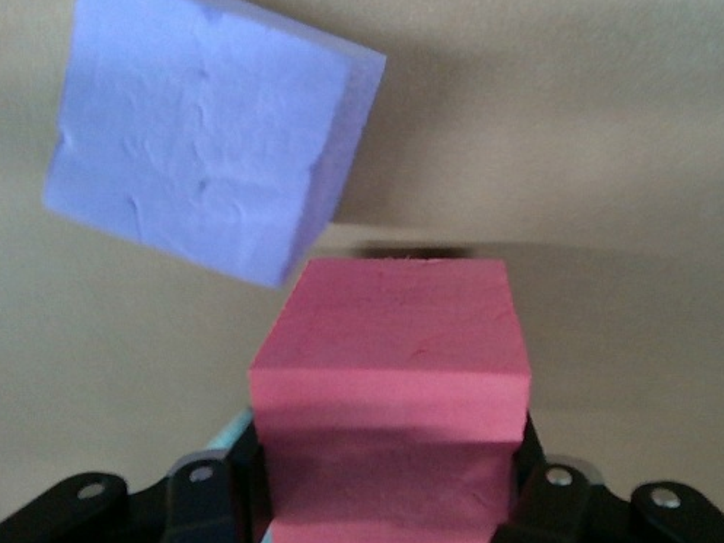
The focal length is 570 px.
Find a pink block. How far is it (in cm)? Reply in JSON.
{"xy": [389, 374], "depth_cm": 11.6}
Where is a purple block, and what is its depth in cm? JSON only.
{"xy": [214, 112], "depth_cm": 12.4}
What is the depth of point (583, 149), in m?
0.18
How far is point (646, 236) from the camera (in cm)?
18.4
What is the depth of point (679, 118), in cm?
17.3
